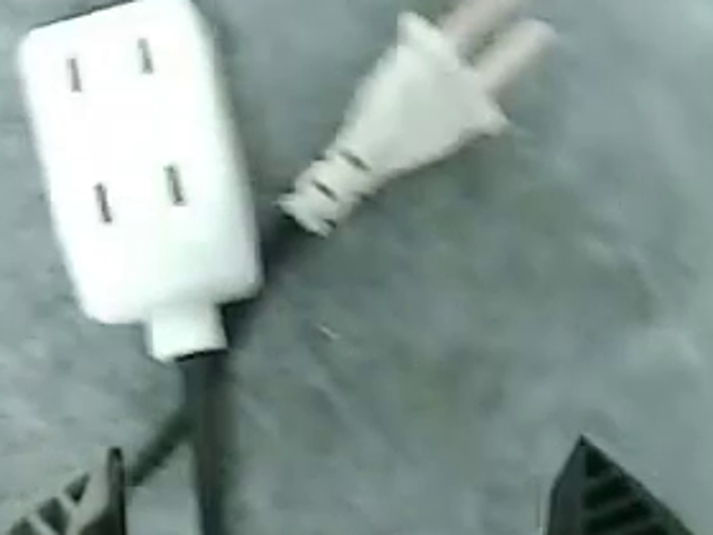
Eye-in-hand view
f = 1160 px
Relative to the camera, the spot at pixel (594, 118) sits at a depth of 18.2 centimetres.
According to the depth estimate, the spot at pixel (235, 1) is 17.5 centimetres from the camera.
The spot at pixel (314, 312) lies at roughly 17.7 centimetres from the camera.
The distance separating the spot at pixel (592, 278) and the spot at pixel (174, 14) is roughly 7.6 centimetres.
